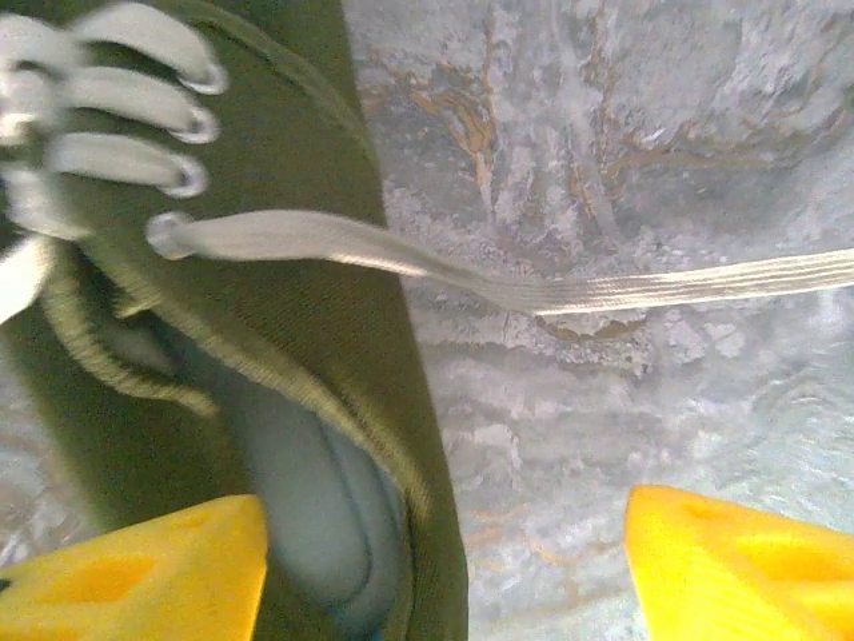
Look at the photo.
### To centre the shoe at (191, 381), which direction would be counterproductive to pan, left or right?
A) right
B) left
A

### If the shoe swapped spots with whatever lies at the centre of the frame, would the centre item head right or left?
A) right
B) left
B

